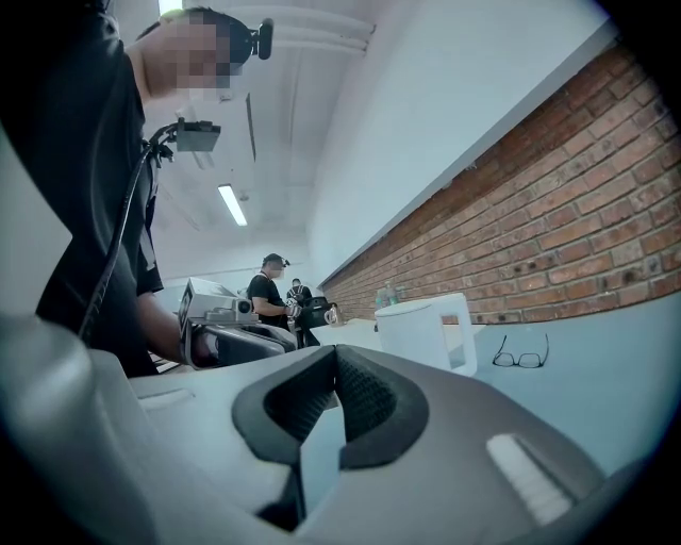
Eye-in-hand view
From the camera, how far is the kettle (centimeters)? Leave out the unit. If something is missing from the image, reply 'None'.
26.6
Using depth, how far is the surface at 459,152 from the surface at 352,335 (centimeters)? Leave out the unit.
116.8
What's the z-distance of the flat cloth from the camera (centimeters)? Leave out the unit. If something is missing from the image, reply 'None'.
None
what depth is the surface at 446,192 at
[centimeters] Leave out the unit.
67.8
